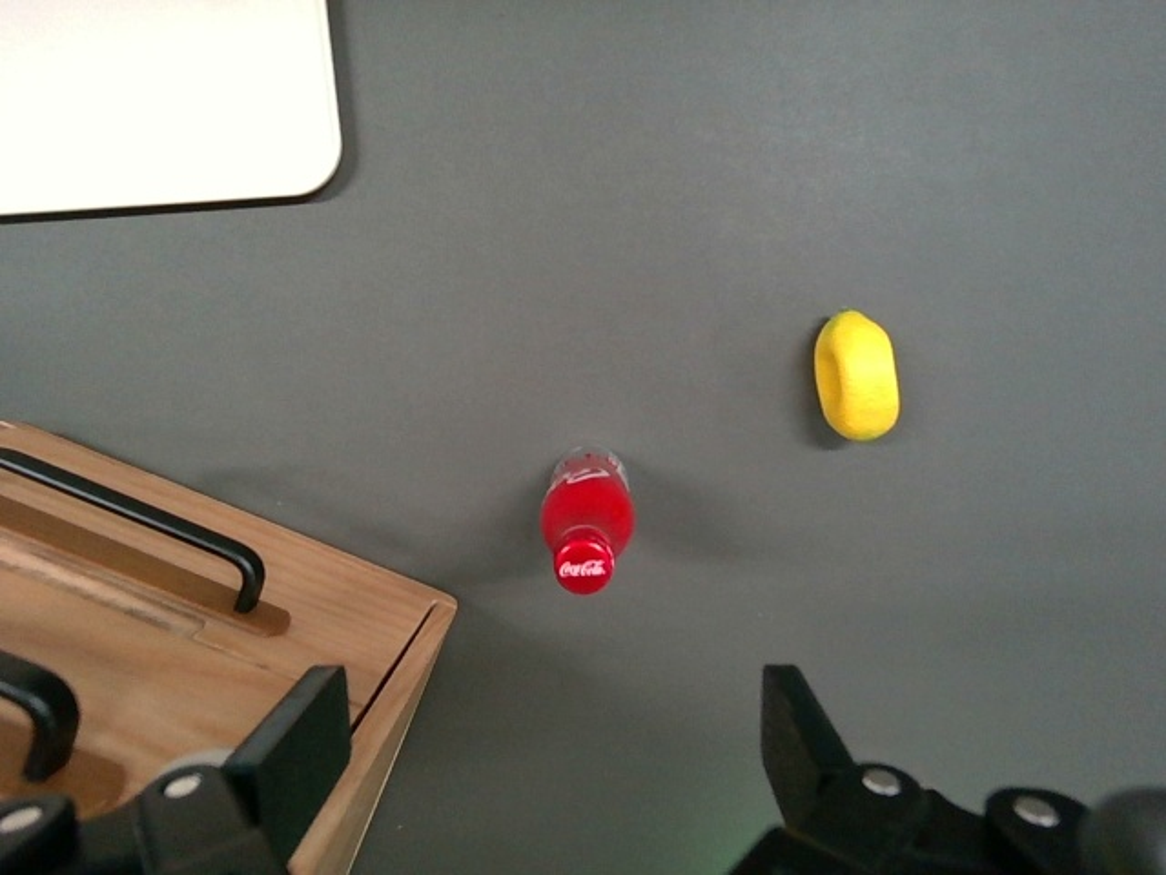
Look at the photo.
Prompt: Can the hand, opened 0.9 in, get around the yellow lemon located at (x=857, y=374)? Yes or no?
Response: no

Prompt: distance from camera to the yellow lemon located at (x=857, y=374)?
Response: 44 cm

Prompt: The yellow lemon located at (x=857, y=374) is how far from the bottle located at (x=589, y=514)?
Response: 20 cm

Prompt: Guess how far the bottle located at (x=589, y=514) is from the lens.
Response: 36 cm

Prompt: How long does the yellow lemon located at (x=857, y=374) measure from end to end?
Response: 9 cm

